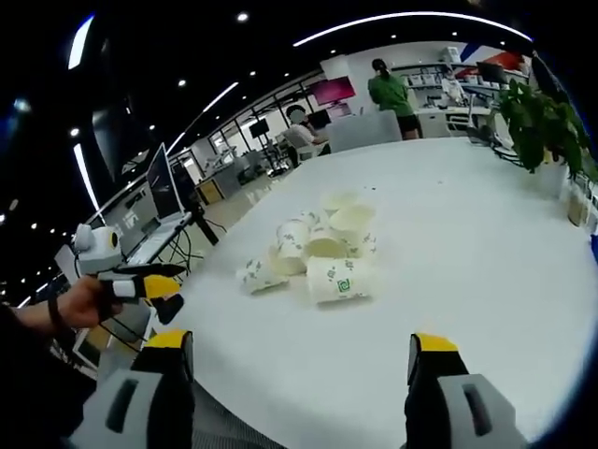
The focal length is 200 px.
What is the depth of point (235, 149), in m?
4.872
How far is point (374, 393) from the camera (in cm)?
15.7
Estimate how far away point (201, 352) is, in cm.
29.4
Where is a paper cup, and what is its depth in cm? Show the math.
Pixel: (334, 280)
Opposite edges: (307, 279), (373, 279)
Size in pixels = 373 - 307 = 66 px
Physical size ≈ 8.8 cm
Distance = focal length × physical size / size in pixels = 200 × 8.8 / 66 = 26.7 cm
